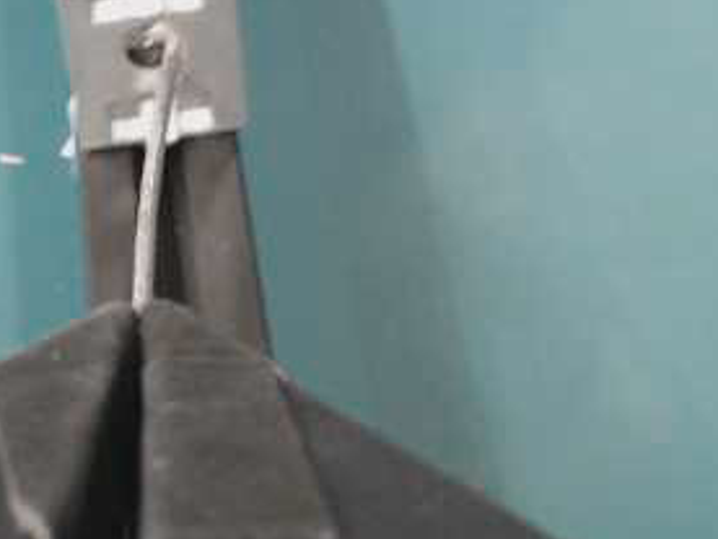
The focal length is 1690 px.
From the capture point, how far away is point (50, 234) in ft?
0.789

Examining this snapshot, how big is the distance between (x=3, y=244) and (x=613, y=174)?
0.289ft

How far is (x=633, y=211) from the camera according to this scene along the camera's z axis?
243 mm

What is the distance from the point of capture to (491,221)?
24.2 centimetres

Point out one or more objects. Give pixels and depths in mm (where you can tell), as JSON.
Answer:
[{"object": "wire", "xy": [151, 187]}, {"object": "fitting", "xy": [146, 45], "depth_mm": 189}]

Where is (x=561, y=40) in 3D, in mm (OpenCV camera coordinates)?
(31, -35, 263)

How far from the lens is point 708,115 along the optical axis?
9.98 inches

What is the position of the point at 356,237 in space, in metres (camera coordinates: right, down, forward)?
(0.000, -0.005, 0.241)

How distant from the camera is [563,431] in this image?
22.2cm

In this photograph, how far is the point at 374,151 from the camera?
0.250 metres

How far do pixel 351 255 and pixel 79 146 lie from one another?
0.052m

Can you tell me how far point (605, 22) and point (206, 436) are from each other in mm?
174

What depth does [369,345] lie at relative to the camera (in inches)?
9.04

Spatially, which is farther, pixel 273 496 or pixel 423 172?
pixel 423 172

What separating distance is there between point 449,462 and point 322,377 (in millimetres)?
21

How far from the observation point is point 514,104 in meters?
0.255

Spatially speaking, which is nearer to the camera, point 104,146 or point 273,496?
point 273,496
